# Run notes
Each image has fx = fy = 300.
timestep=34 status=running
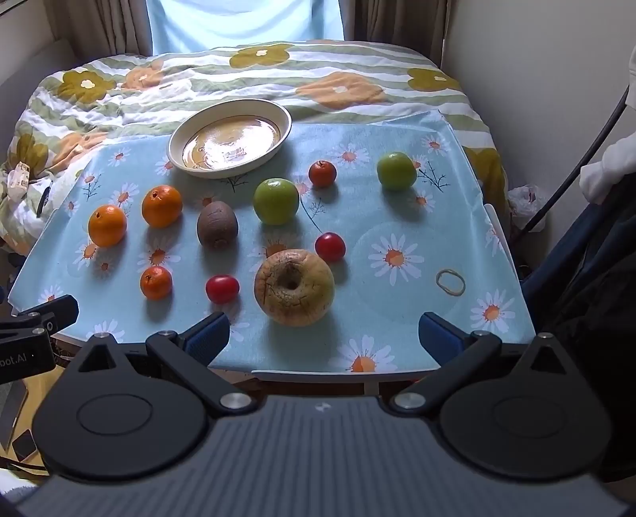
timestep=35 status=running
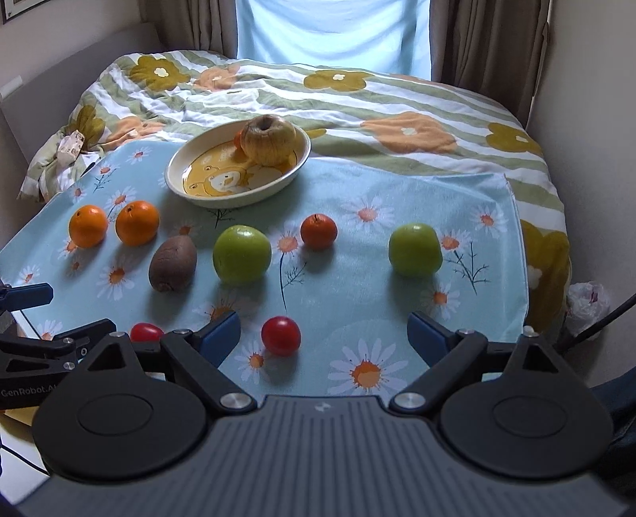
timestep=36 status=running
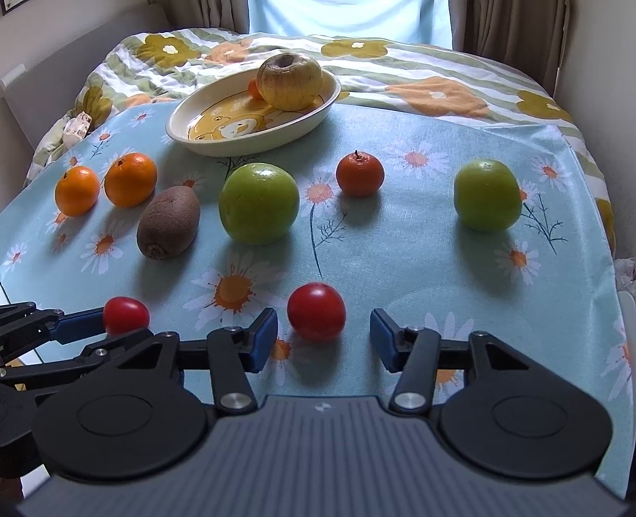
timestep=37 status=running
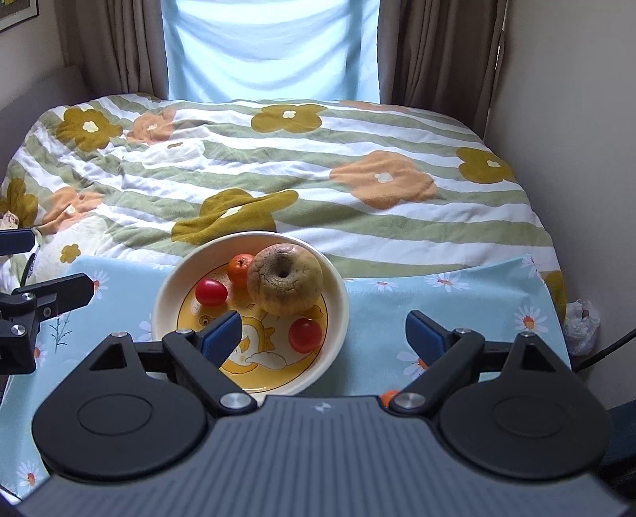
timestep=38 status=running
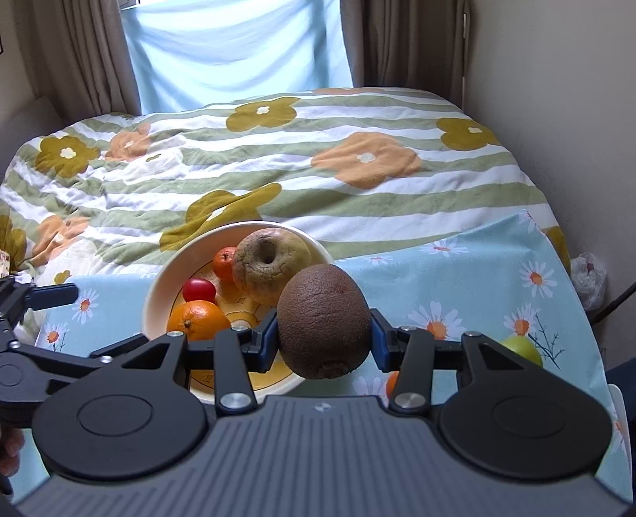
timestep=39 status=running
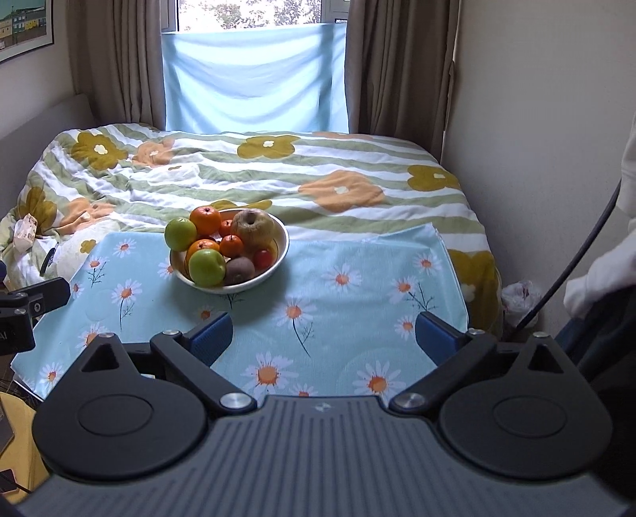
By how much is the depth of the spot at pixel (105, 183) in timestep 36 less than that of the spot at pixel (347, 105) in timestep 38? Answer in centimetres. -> 74.9 centimeters
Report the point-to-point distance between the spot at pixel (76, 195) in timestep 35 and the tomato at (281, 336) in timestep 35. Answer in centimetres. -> 45.1 centimeters
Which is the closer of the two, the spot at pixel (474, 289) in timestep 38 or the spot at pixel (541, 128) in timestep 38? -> The spot at pixel (474, 289) in timestep 38
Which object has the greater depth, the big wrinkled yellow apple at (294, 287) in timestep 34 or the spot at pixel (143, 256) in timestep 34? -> The spot at pixel (143, 256) in timestep 34
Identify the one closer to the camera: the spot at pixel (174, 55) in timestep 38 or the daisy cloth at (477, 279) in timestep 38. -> The daisy cloth at (477, 279) in timestep 38
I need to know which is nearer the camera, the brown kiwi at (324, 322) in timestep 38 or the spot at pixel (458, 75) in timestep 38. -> The brown kiwi at (324, 322) in timestep 38
